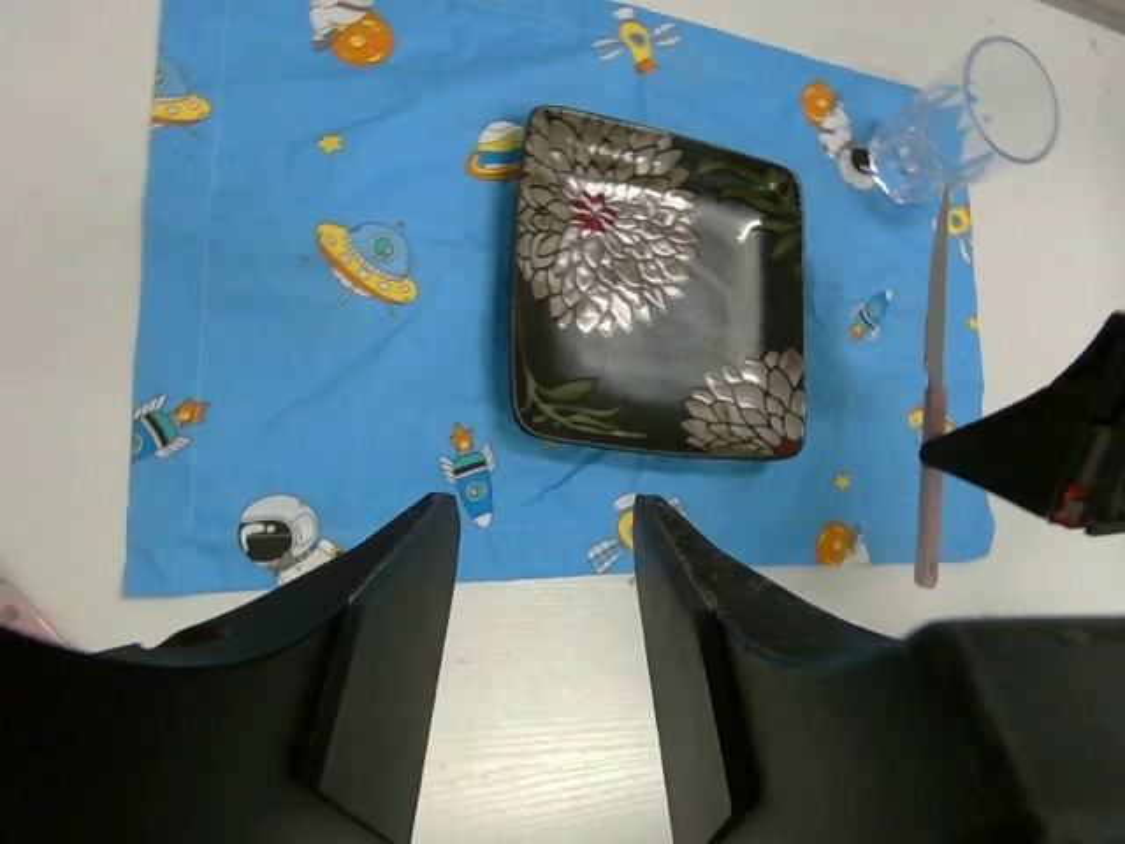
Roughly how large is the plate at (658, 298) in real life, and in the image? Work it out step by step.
Actual size: about 19.2 cm
Opposite edges: (653, 450), (671, 134)
Size in the image = sqrt((671 - 653)^2 + (450 - 134)^2) = 317 px
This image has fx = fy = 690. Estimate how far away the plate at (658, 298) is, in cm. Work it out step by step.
Distance = focal length * actual size / size in the image = 690 * 19.2 / 317 = 41.8 cm
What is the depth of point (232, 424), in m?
0.331
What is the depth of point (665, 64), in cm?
44.4
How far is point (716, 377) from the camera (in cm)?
42.5
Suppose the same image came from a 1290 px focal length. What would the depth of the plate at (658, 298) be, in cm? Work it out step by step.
Distance = focal length * actual size / size in the image = 1290 * 19.2 / 317 = 78.1 cm
